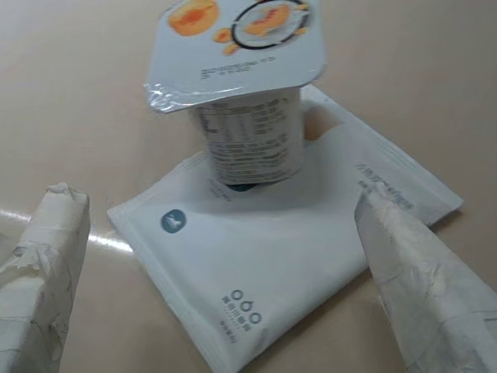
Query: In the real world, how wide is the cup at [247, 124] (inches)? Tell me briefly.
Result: Edge to edge, the cup at [247, 124] spans 1.7 inches.
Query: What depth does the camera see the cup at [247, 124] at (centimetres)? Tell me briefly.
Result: The estimated depth of the cup at [247, 124] from the camera is 16.1 centimetres.
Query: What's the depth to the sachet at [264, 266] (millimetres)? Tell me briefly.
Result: The sachet at [264, 266] sits 175 millimetres from the camera.
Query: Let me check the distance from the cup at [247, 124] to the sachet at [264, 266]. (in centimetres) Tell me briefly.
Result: Measured point to point, the cup at [247, 124] and the sachet at [264, 266] are 5.9 centimetres apart.
